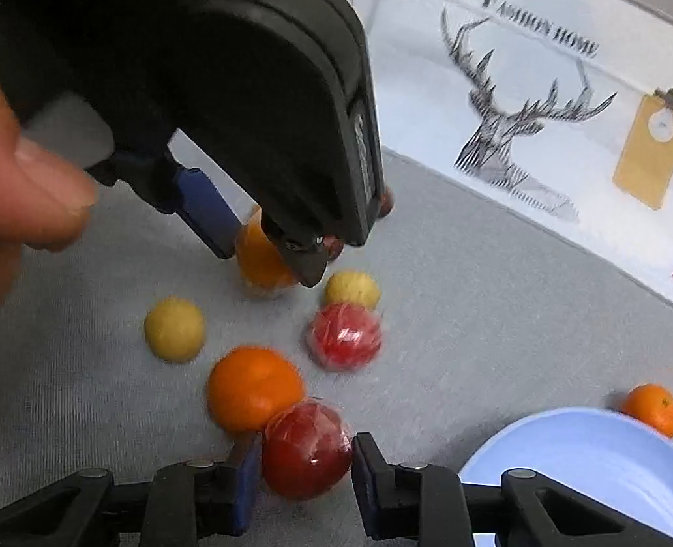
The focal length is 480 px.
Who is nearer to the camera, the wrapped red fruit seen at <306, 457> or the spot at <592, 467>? the wrapped red fruit seen at <306, 457>
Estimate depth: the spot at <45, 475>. roughly 14.6 centimeters
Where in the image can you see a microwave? can't see any microwave
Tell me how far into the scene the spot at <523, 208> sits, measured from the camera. roughly 39.4 centimeters
